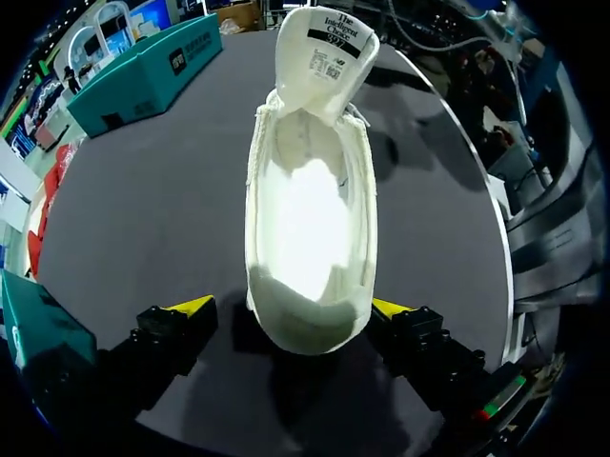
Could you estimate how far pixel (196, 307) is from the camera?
8.8 cm
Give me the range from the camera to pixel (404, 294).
17.8 cm
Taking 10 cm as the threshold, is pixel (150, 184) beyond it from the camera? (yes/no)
yes
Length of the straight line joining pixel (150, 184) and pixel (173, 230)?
9.3 cm
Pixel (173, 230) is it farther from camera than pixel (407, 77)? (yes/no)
no
